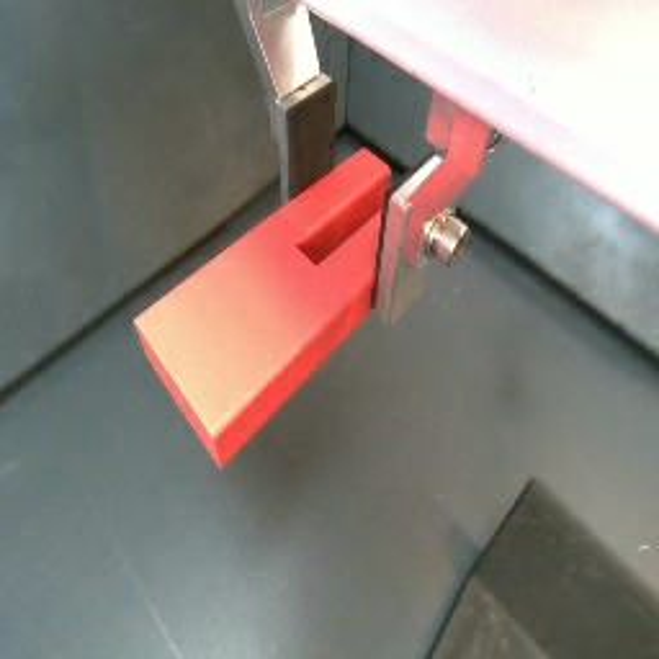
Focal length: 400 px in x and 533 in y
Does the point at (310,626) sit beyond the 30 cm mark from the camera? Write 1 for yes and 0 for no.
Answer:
0
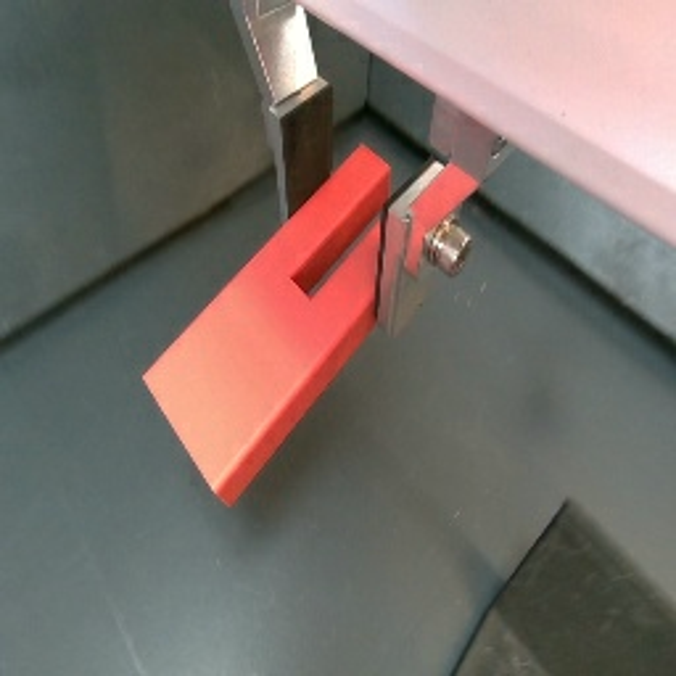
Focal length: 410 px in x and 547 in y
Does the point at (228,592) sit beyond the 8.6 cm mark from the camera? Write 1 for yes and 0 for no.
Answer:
1
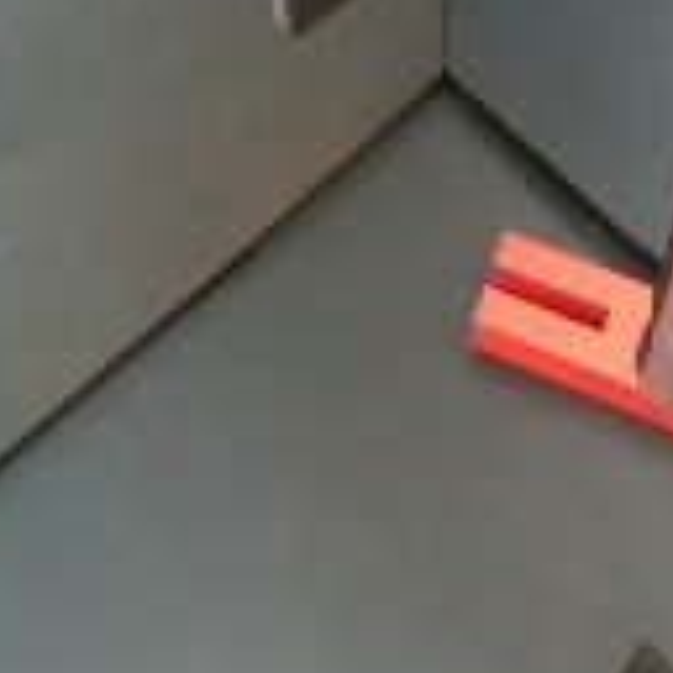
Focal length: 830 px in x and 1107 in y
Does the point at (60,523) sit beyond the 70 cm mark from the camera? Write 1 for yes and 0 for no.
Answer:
0
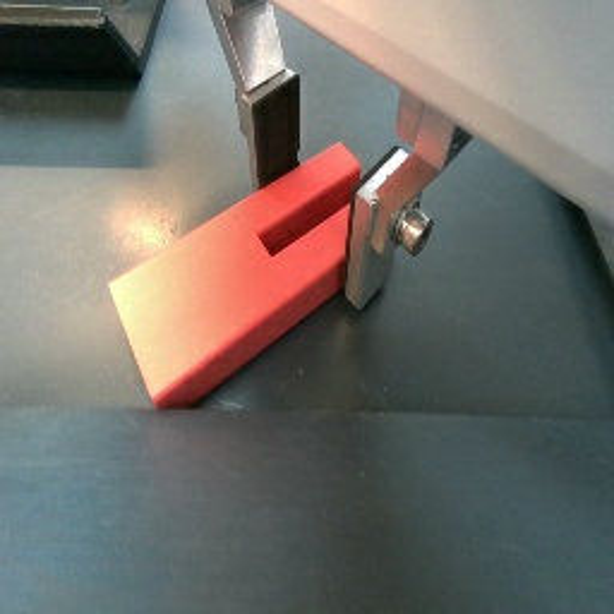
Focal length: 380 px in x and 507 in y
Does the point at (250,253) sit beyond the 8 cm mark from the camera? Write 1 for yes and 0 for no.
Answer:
1
